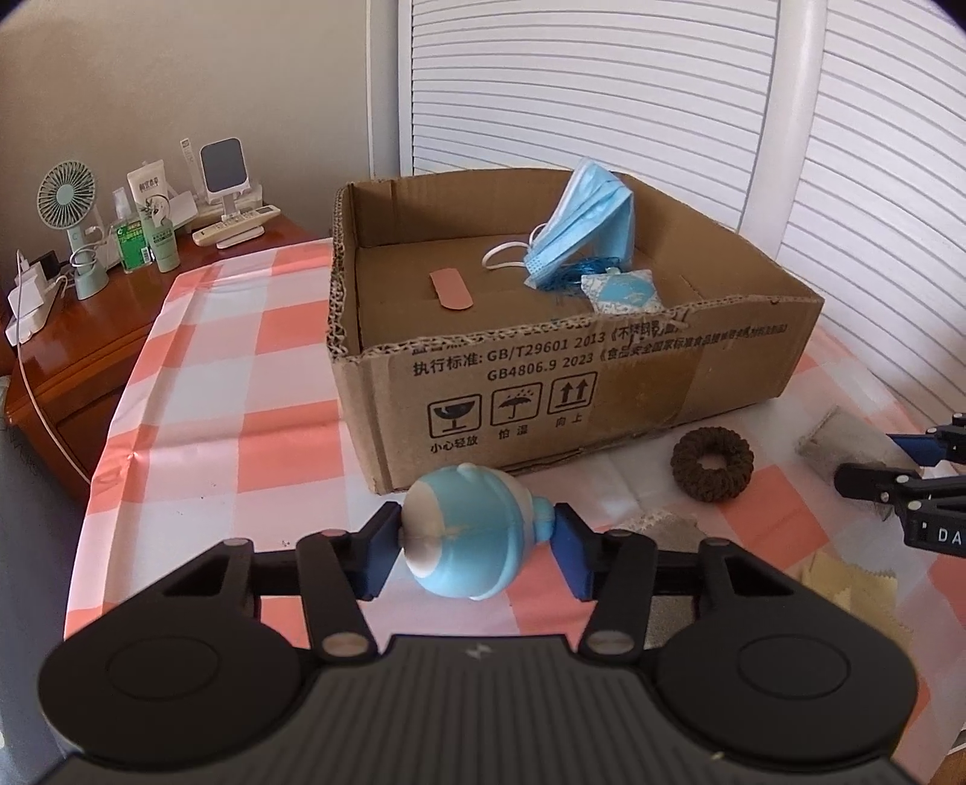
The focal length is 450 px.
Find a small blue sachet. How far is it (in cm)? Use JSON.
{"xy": [622, 293], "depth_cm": 25.0}
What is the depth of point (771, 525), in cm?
18.4
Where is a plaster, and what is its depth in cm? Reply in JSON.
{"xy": [450, 288], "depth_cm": 29.1}
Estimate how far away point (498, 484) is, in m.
0.139
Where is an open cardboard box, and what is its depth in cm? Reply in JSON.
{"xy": [544, 375], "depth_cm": 16.8}
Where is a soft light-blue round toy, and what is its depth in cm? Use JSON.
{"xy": [465, 532], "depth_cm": 12.9}
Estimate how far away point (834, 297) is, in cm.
35.4
